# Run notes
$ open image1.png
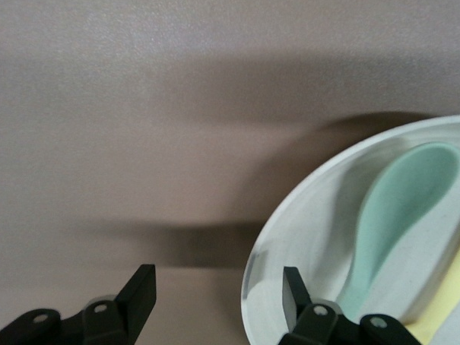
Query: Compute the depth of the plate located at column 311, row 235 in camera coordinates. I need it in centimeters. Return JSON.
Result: {"result_cm": 16.8}
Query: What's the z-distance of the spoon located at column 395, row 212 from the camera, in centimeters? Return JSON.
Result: {"result_cm": 15.0}
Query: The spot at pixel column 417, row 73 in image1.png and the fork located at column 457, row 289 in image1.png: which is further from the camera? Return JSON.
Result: {"result": "fork located at column 457, row 289 in image1.png"}
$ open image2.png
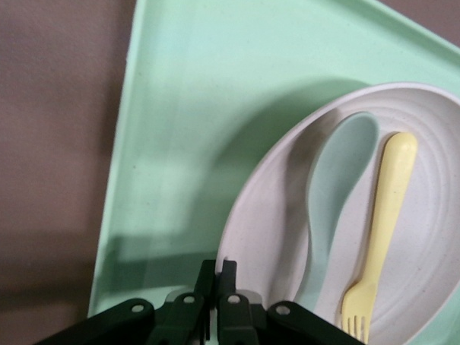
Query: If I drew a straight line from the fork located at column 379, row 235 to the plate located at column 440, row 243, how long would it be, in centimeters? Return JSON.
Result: {"result_cm": 6.6}
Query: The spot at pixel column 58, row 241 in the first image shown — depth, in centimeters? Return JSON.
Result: {"result_cm": 17.8}
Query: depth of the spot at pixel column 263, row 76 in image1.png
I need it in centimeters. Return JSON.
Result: {"result_cm": 14.3}
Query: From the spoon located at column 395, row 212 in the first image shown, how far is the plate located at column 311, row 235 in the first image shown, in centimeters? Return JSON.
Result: {"result_cm": 4.6}
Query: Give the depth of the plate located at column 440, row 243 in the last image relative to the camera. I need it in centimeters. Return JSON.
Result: {"result_cm": 21.5}
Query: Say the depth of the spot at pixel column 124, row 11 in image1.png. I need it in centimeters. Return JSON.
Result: {"result_cm": 13.6}
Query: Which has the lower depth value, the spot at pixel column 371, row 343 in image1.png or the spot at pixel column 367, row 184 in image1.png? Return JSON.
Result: {"result": "spot at pixel column 371, row 343 in image1.png"}
